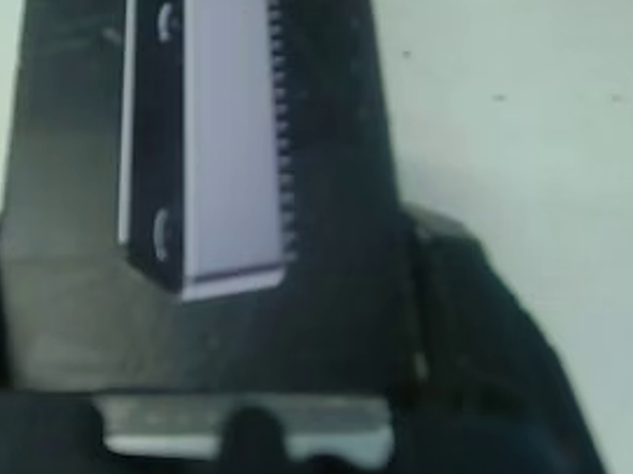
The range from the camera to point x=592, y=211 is 8.4 inches.
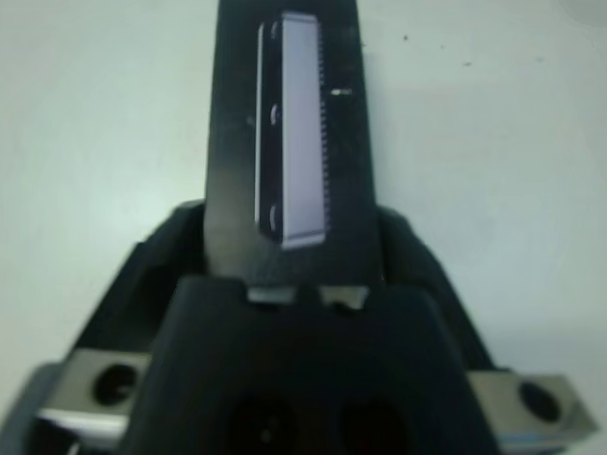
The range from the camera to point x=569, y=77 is 5.3 inches.
